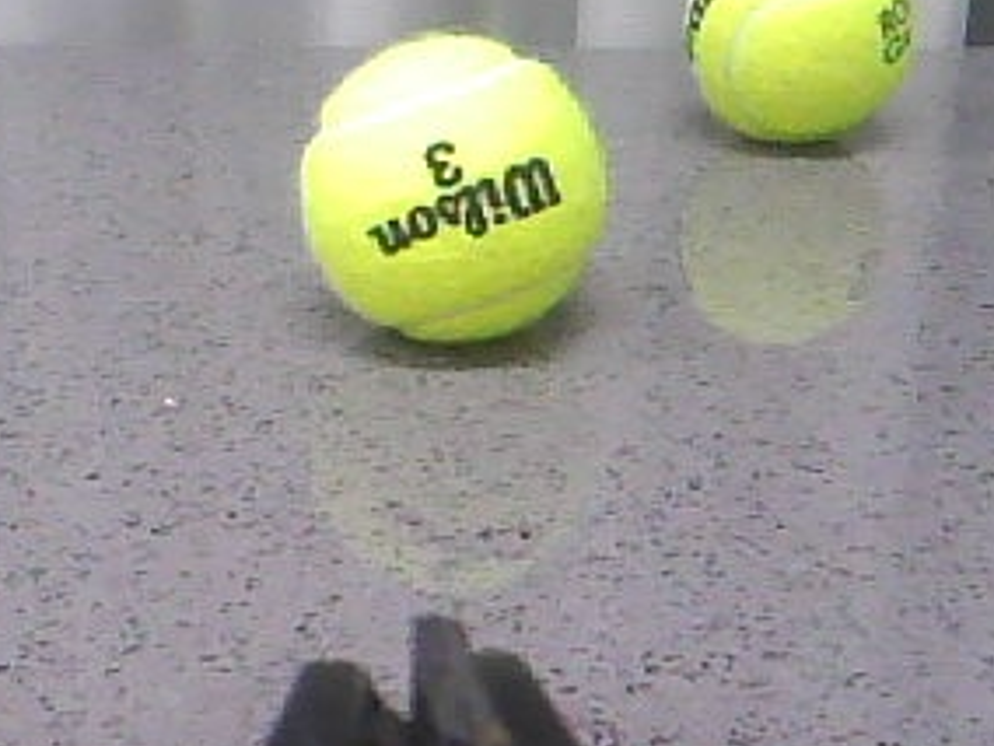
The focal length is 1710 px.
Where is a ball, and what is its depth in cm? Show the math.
Pixel: (456, 187)
Endpoints: (299, 190), (607, 190)
Apparent size = 607 - 299 = 308 px
Actual size ≈ 6.7 cm
Distance from the camera = focal length · actual size / apparent size = 1710 · 6.7 / 308 = 37.2 cm
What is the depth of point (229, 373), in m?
0.38
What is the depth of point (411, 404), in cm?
36.3
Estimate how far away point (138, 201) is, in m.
0.49
